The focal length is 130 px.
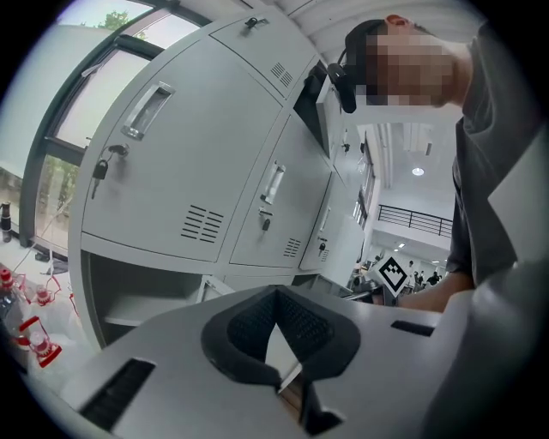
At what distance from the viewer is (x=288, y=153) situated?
0.331 meters

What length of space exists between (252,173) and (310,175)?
0.223 metres

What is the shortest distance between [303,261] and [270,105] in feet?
1.680

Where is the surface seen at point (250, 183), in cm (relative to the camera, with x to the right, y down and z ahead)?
(-5.1, -8.2, 27.8)

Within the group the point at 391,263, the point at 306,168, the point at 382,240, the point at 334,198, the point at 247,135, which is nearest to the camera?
the point at 391,263

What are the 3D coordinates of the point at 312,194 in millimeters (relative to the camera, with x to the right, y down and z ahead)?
(140, -96, 444)

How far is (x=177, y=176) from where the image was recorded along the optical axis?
18.2 centimetres

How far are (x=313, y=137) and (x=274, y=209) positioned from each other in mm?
291

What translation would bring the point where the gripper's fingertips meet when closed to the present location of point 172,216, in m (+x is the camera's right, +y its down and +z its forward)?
(-0.180, -0.061, 0.081)

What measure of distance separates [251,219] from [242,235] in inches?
1.72

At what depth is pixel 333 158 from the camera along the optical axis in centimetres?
49.8

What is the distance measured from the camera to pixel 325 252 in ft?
2.016

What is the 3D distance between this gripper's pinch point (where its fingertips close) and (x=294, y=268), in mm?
390

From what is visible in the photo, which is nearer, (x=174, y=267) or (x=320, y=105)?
(x=174, y=267)

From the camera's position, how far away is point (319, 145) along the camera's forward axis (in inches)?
16.43

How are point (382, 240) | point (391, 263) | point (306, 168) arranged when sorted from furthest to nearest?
1. point (382, 240)
2. point (306, 168)
3. point (391, 263)

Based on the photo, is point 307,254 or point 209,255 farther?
point 307,254

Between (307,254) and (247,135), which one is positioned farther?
(307,254)

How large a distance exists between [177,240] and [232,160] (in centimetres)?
18.3

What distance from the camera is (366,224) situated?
477.8 centimetres

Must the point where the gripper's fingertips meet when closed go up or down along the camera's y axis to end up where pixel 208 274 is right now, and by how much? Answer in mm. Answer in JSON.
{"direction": "down", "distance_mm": 64}

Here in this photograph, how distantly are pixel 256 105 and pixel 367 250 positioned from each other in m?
6.527

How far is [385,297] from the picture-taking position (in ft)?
0.521

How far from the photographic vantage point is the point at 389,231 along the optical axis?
4.738 m

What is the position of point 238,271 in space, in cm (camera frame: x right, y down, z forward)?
(-8.5, 12.5, 30.6)

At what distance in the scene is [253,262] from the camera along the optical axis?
1.089 ft

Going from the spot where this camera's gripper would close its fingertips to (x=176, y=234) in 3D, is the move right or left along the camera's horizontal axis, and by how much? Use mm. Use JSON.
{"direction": "left", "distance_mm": 180}
